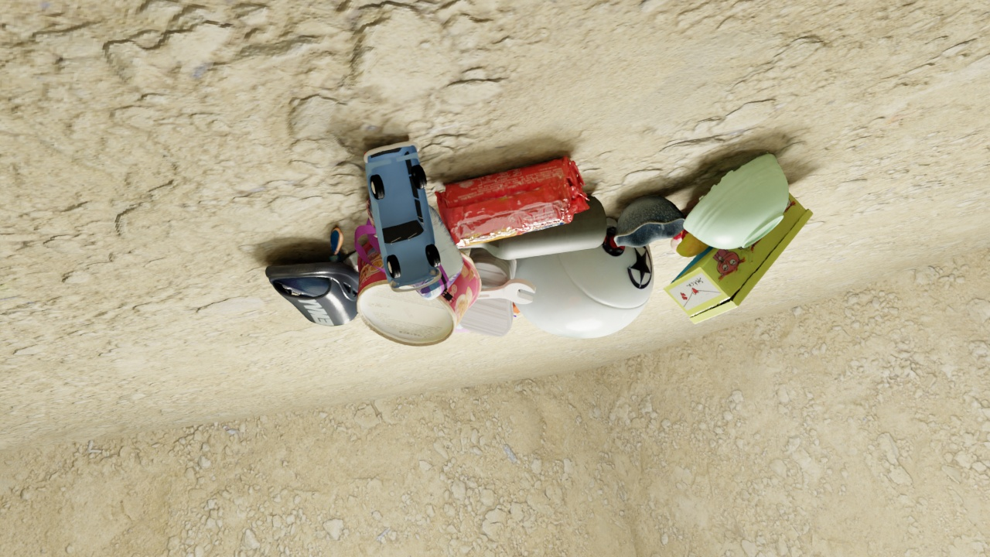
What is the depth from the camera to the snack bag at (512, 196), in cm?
81.3
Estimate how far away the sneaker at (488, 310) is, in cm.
109.2
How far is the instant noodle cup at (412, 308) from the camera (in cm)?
97.4
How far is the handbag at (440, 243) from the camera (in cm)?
84.5
